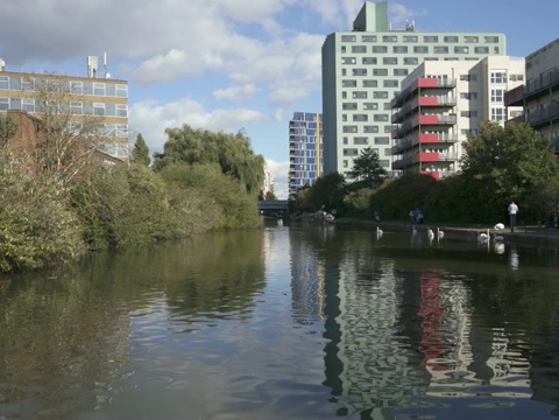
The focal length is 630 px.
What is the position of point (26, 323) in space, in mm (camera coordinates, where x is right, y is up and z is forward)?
(-4616, -2070, 11438)

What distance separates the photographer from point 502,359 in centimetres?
818

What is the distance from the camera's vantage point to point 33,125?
33.8m

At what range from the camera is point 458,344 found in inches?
360

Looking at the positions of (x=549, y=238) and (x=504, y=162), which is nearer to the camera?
(x=549, y=238)

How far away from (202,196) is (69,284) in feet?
122

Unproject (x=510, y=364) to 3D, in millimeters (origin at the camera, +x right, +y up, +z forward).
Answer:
(2919, -1948, 7912)

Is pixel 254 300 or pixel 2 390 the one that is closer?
pixel 2 390

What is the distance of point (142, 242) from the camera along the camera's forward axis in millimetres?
36046

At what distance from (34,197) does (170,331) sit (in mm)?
13076

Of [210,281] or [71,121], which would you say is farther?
[71,121]

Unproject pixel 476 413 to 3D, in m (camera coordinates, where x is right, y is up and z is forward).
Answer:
(1.93, -1.99, 6.13)

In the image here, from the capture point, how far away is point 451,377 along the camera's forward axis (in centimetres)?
743

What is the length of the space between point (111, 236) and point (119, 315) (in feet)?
73.5

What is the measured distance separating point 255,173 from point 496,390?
2482 inches

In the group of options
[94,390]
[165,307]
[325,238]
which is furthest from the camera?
[325,238]

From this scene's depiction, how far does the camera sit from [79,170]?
31237 mm

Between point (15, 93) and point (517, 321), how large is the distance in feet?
251

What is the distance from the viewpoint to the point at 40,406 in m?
6.56

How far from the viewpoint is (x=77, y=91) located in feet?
250

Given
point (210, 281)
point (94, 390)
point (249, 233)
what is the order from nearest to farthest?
point (94, 390) < point (210, 281) < point (249, 233)

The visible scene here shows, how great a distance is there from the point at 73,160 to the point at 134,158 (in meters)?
10.1

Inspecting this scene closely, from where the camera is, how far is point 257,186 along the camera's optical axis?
70255 millimetres
